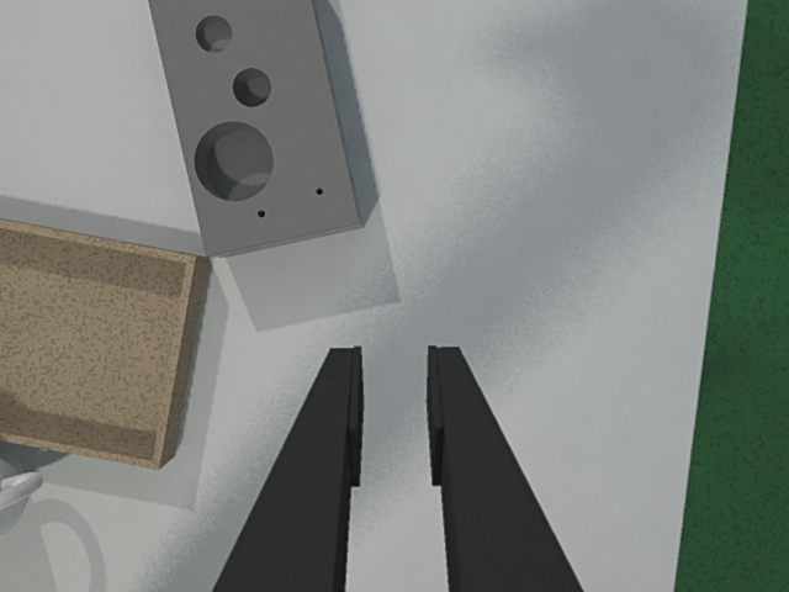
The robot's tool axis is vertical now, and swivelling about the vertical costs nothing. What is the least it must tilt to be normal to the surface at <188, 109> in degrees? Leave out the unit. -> 0
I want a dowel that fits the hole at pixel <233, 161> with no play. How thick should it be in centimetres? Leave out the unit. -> 5
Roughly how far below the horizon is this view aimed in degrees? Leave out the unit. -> 87
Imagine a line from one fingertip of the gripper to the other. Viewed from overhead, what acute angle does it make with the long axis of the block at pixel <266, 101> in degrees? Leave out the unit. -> 78
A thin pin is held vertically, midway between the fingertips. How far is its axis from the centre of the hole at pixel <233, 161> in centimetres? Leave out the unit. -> 14
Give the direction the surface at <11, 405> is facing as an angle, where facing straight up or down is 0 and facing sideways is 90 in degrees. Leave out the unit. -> 0
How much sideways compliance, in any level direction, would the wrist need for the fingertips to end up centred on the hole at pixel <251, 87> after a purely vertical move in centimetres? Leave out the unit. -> 16
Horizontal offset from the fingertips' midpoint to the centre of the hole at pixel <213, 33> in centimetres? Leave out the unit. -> 20
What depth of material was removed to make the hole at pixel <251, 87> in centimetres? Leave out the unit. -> 2
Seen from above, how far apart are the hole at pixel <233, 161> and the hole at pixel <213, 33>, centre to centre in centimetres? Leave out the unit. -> 8
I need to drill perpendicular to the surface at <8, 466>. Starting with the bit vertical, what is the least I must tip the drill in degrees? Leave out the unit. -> 90
